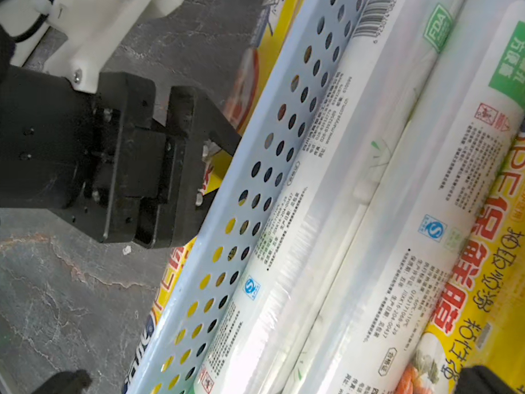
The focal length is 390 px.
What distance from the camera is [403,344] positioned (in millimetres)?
185

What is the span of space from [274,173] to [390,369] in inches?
4.17

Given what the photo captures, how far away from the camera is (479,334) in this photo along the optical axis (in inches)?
6.26

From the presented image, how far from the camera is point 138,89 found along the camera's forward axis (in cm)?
15.5

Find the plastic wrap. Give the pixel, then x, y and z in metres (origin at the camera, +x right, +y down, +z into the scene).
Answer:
(410, 236), at (0.070, 0.017, 0.182)

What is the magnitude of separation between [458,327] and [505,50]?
0.396 feet

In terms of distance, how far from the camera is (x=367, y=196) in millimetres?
200

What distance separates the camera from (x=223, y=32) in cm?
29.1

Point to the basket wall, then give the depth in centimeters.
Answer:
[261,147], 18.7 centimeters

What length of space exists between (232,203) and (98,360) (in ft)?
0.641

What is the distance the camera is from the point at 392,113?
0.198m

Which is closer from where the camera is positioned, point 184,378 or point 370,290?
point 370,290

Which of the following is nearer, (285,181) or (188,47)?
(285,181)

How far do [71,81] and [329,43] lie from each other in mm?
130

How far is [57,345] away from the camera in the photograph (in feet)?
1.042

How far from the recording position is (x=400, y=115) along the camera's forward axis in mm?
198

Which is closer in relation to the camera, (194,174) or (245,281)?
(194,174)

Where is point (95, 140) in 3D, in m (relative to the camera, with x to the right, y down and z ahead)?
(-0.072, -0.023, 0.167)

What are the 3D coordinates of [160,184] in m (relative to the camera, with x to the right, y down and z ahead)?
(-0.045, -0.006, 0.169)
